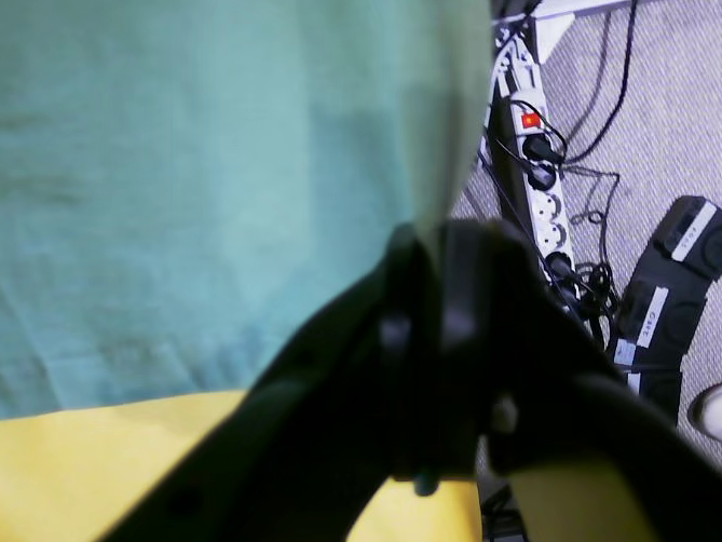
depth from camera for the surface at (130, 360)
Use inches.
7.7 in

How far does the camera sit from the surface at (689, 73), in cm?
84.1 cm

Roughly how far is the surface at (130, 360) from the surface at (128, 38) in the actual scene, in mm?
97 mm

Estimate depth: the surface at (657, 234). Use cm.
88.6 cm

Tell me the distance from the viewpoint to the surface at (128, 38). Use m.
0.182 m

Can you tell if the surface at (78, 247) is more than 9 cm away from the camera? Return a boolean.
True

